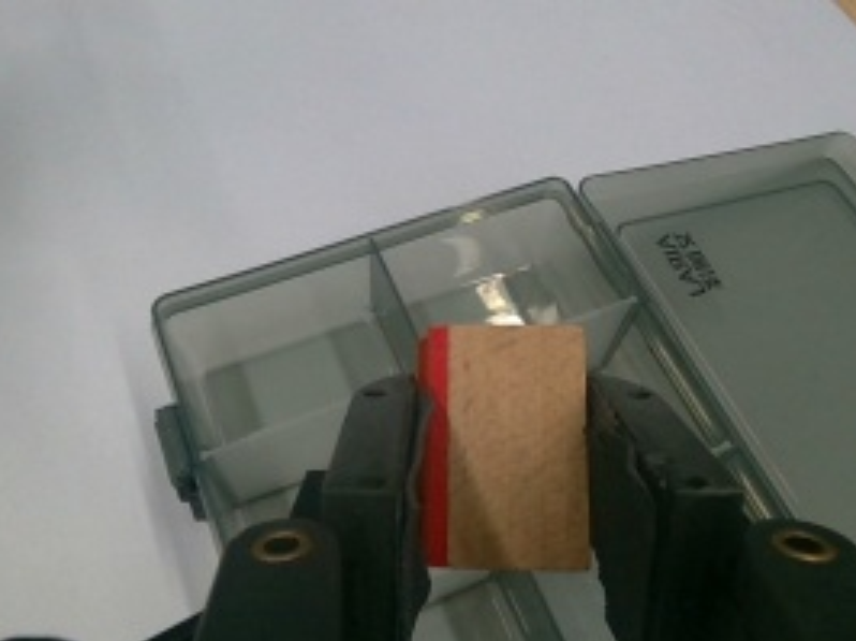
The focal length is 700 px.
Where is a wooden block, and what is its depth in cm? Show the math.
Location: (503, 375)
Edge pixels: (501, 325), (507, 567)
Apparent span = √((507 - 501)² + (567 - 325)²) = 242 px
True span ≈ 3.0 cm
Distance = focal length · true span / apparent span = 700 · 3.0 / 242 = 8.7 cm
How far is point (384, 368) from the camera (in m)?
0.230
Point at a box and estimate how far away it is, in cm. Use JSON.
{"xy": [761, 278], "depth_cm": 23.8}
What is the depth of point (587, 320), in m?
0.196
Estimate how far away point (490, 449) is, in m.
0.087
